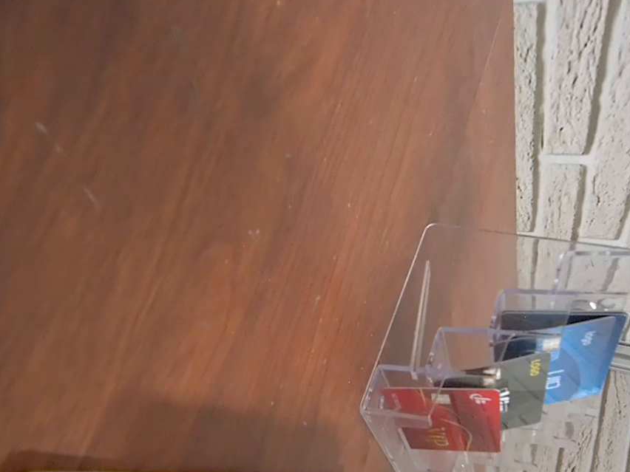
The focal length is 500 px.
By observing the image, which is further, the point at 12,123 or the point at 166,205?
the point at 166,205

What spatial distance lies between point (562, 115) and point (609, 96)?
4.1cm

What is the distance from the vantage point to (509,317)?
0.225 m

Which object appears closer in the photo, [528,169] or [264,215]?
[264,215]

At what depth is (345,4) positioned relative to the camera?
166 mm

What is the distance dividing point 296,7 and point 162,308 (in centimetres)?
8.4

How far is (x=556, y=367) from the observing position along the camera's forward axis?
0.239m

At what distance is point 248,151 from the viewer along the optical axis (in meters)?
0.130

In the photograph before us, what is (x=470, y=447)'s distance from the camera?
0.268 m

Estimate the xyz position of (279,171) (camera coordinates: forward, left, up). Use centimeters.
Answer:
(14.3, 1.0, 1.5)

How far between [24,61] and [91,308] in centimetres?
3.9

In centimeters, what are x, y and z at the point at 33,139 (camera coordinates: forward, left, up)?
(8.3, 4.4, 1.3)

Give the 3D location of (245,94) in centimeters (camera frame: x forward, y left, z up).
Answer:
(12.8, 1.7, 3.1)

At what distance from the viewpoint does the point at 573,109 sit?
0.469m

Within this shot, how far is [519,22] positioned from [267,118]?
0.356 m

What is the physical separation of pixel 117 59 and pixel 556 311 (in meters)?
0.200

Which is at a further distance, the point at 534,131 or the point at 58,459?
the point at 534,131

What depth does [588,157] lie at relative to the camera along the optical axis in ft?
1.672

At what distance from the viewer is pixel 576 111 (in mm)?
467

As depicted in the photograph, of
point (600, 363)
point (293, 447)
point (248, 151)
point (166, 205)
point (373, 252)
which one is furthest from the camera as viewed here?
point (600, 363)

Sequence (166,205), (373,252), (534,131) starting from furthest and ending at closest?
(534,131), (373,252), (166,205)

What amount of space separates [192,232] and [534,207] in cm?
56.8

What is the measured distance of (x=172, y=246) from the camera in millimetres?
109
